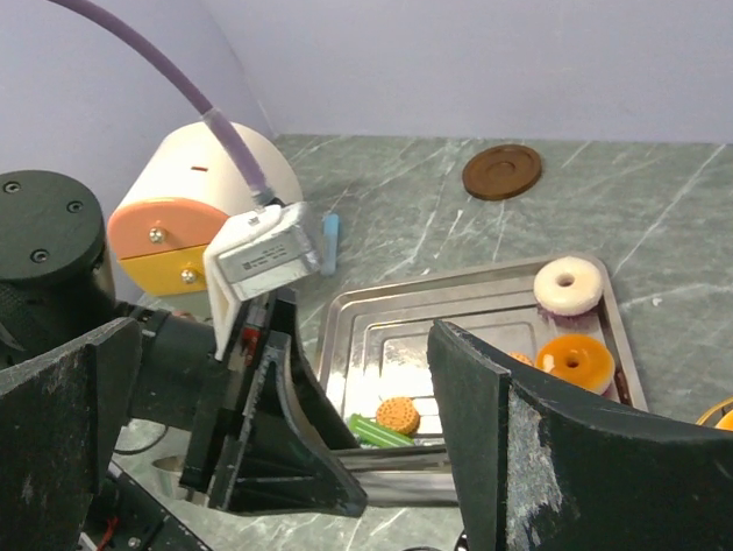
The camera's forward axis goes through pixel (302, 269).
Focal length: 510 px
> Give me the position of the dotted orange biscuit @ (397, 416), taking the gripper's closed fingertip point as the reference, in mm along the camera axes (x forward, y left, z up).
(406, -110, -143)
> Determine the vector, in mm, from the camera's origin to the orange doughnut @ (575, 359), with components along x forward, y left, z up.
(497, -270, -89)
